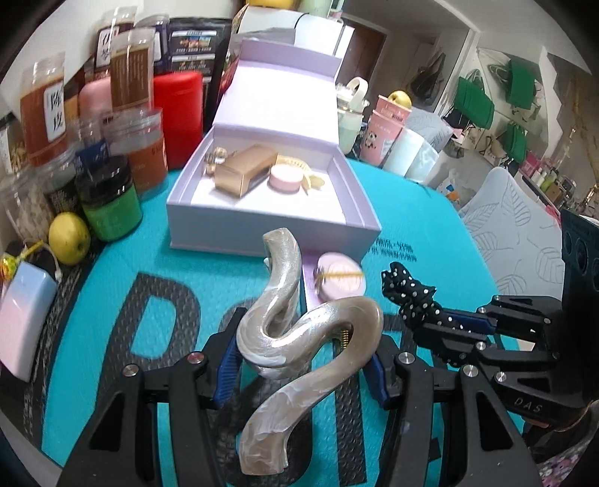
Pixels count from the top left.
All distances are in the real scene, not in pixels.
the point at (326, 128) to the point at (325, 93) straight line ... 4.1 inches
extra camera distance the point at (326, 128) compared to the point at (247, 187) ... 3.1 inches
the point at (325, 93) camera range ... 15.4 inches
